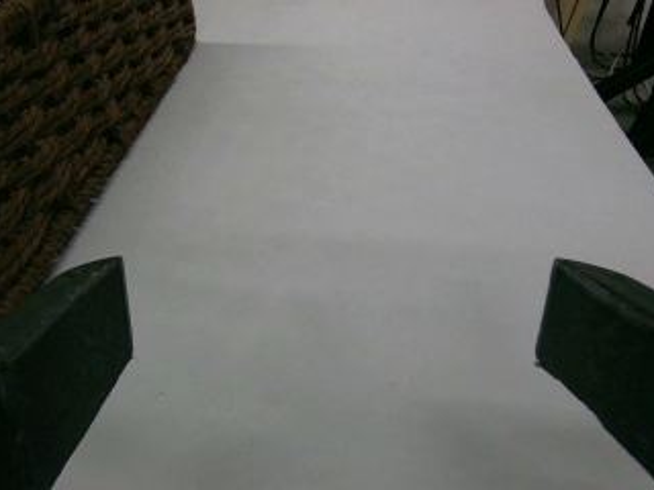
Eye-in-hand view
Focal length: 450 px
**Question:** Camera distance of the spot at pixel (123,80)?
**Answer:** 9 in

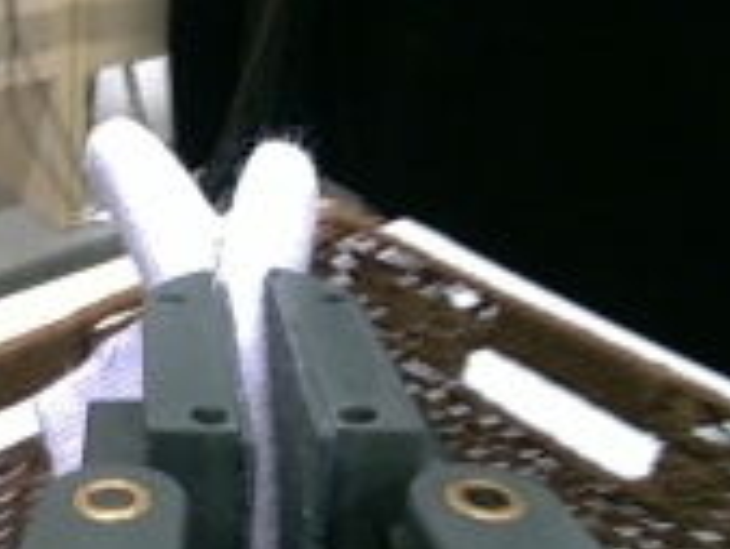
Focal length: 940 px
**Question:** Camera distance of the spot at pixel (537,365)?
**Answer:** 16 in

